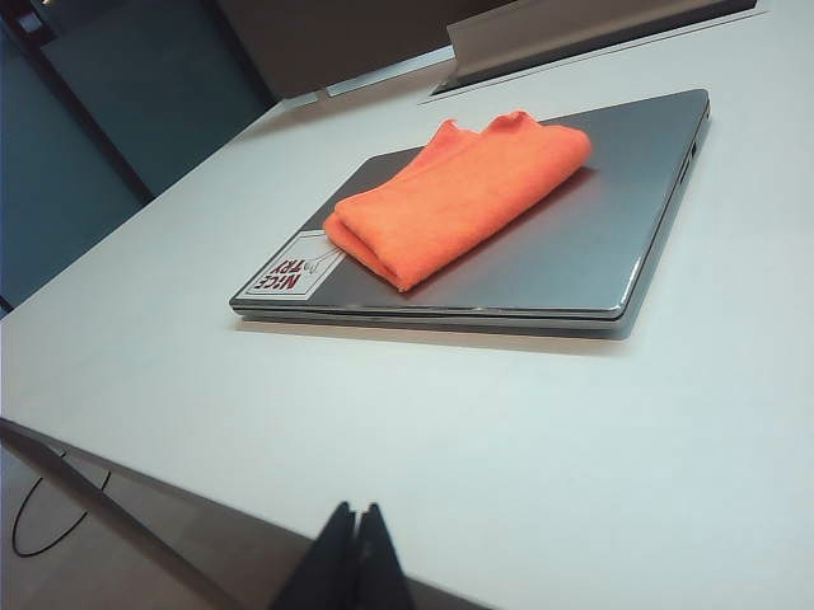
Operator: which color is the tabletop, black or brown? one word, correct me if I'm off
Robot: White
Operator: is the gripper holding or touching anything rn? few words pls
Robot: Nothing, it's empty
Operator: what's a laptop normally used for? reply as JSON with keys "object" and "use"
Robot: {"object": "laptop", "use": "computing tasks such as typing, browsing and running software"}
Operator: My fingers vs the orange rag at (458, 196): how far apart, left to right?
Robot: Right: 33 mm
